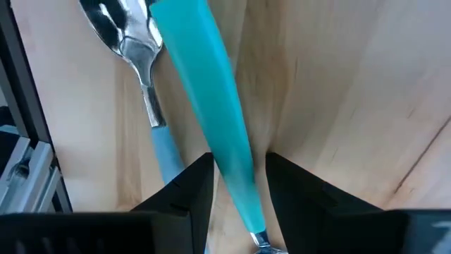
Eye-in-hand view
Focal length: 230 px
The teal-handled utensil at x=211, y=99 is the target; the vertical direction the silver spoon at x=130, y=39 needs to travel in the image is down.
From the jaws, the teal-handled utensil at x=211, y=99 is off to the left as seen in the photo.
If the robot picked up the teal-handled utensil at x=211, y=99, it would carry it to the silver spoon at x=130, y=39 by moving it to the left in the frame.
